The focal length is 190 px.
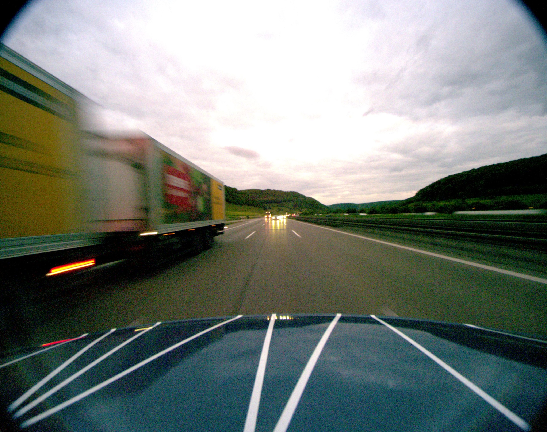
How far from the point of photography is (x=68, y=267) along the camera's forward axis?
3.16 m

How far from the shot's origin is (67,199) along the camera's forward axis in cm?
299

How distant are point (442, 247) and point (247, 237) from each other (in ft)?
38.2

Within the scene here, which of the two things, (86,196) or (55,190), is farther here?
(86,196)

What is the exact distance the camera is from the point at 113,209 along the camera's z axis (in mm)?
4913

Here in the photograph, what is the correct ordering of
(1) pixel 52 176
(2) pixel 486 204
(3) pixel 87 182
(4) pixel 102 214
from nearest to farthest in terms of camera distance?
(1) pixel 52 176
(3) pixel 87 182
(4) pixel 102 214
(2) pixel 486 204

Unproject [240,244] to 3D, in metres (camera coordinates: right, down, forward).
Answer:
(-2.02, 1.58, 11.41)

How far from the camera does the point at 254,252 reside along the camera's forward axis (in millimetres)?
8900

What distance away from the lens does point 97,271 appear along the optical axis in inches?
175

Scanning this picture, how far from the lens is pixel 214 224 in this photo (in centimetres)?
1008

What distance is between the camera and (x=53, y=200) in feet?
9.17

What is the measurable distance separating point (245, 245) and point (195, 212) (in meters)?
4.10

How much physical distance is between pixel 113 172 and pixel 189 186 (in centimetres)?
241

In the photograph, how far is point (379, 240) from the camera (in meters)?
10.9

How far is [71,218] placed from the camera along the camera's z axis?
3021 mm

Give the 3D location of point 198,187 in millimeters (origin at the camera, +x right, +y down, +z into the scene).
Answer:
(-3218, -1270, 8082)

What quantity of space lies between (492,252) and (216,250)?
1132 centimetres

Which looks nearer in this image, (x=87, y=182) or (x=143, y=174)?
(x=87, y=182)

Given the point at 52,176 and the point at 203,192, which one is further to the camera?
the point at 203,192

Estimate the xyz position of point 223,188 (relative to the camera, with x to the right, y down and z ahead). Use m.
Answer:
(-3.21, -1.83, 11.99)

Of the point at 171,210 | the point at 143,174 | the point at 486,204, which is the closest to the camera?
the point at 143,174

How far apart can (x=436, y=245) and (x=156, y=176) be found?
11.6 metres

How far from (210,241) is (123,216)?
501 cm
